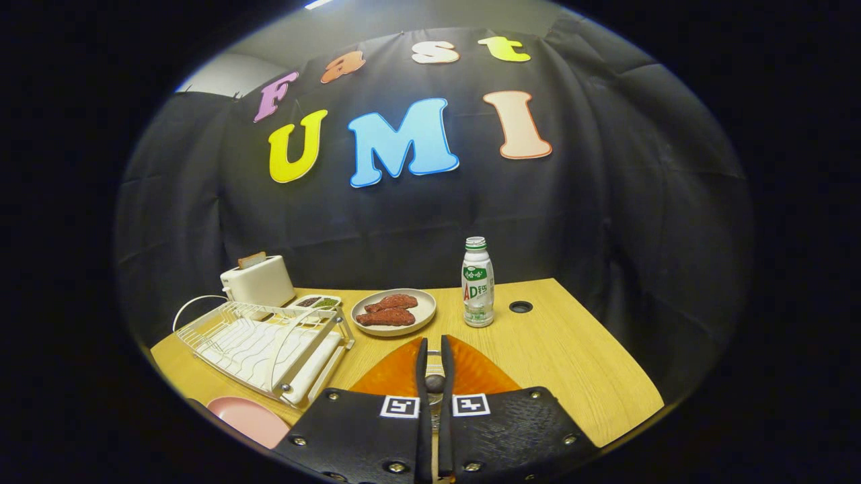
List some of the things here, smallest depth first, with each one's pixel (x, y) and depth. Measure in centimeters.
white green bottle: [477, 287]; 38.8 cm
white plate: [424, 312]; 49.0 cm
white toaster: [267, 282]; 50.1 cm
colorful foam letter: [522, 140]; 54.6 cm
colorful foam letter: [422, 127]; 57.5 cm
colorful foam letter: [282, 170]; 64.9 cm

